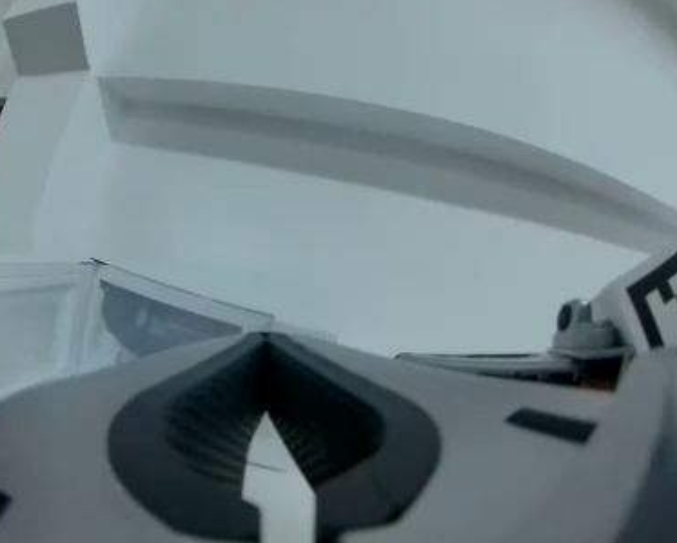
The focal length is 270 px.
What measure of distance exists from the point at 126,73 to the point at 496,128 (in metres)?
0.982

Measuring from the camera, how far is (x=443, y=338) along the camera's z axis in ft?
2.554

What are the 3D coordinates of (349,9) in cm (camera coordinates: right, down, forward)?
(7.1, -67.4, 52.5)

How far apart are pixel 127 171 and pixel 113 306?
17.67 inches

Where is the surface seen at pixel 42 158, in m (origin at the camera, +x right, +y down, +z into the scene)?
(-0.756, -0.248, 0.405)

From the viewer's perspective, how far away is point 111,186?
60.8 centimetres

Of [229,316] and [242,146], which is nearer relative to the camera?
[229,316]

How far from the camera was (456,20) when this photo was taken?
0.572 m

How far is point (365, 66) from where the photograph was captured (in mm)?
542

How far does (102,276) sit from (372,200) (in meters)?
0.655

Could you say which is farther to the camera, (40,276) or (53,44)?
(53,44)

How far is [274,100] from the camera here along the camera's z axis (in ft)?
1.902

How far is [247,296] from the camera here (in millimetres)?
692

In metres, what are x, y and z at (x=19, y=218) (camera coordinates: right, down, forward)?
(-0.814, -0.079, 0.404)

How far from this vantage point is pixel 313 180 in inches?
27.71

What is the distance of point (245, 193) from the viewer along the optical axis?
67.7 centimetres

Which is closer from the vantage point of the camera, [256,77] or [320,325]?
[256,77]

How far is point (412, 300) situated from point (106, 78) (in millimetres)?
1060

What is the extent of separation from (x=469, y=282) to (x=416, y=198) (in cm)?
27.7

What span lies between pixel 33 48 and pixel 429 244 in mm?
1332

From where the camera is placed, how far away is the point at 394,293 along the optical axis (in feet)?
2.466
